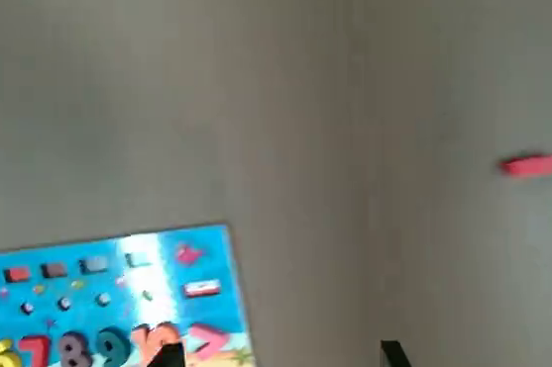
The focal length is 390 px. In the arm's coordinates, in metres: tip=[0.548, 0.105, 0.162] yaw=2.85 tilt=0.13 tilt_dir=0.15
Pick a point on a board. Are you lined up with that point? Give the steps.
Board: pixel (83, 312)
Spot straight below the gripper: (319, 248)
Offset right in the image ≈ -0.213 m
Offset up in the image ≈ -0.062 m
Image right, in the arm's axes = (cos(yaw), sin(yaw)) = (cos(2.85), sin(2.85)) = (-0.958, 0.287)
Image up, in the arm's axes = (-sin(yaw), cos(yaw)) = (-0.287, -0.958)
Move = offset right × image right + offset up × image up = -0.213 × (-0.958, 0.287) + (-0.062) × (-0.287, -0.958) = (0.222, -0.002) m
Goal = tip + move = (0.548, 0.105) + (0.222, -0.002) = (0.770, 0.103) m
Length of the move = √(0.222² + (-0.002)²) = 0.222 m
Lined up (within 0.02 m)? 0.222 ≥ 0.02, so no
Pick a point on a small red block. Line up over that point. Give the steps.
Small red block: pixel (544, 165)
Spot straight below the gripper: (319, 248)
Offset right in the image ≈ 0.161 m
Offset up in the image ≈ 0.067 m
Image right, in the arm's axes = (cos(yaw), sin(yaw)) = (cos(2.85), sin(2.85)) = (-0.958, 0.287)
Image up, in the arm's axes = (-sin(yaw), cos(yaw)) = (-0.287, -0.958)
Move = offset right × image right + offset up × image up = 0.161 × (-0.958, 0.287) + 0.067 × (-0.287, -0.958) = (-0.173, -0.018) m
Goal = tip + move = (0.548, 0.105) + (-0.173, -0.018) = (0.375, 0.087) m
Length of the move = √((-0.173)² + (-0.018)²) = 0.174 m
Lined up before the move (within 0.02 m)? 0.174 ≥ 0.02, so no
